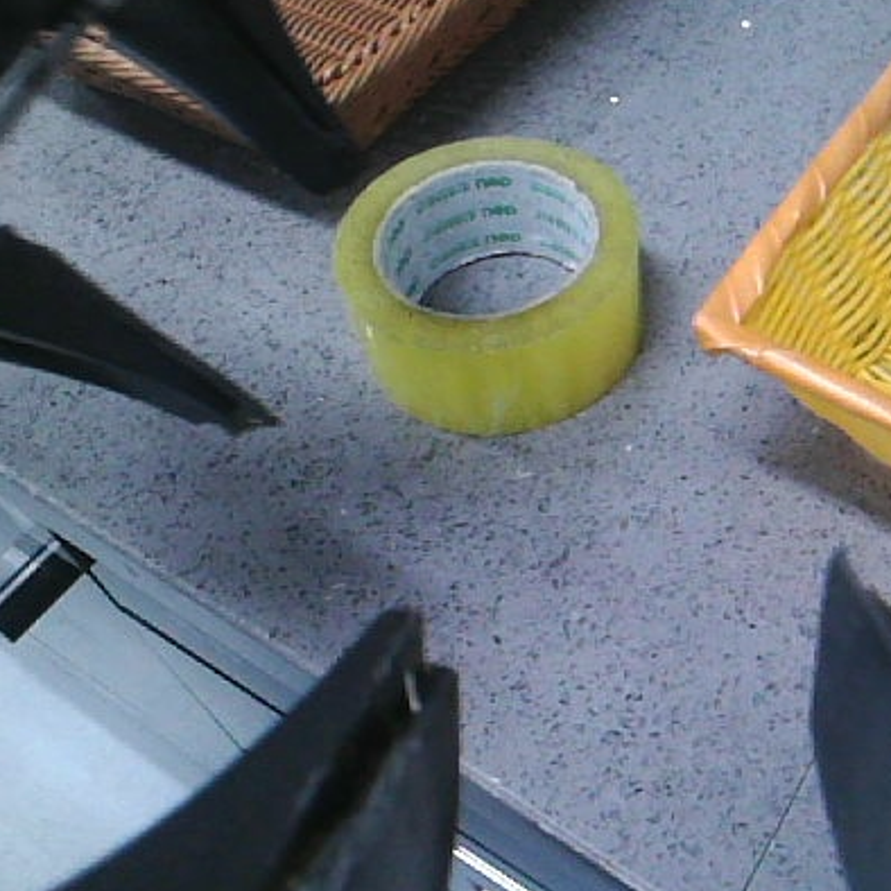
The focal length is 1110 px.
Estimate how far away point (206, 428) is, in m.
0.41
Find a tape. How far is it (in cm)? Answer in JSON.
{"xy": [460, 204], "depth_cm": 43.6}
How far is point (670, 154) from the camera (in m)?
0.49
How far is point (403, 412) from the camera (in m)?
0.41
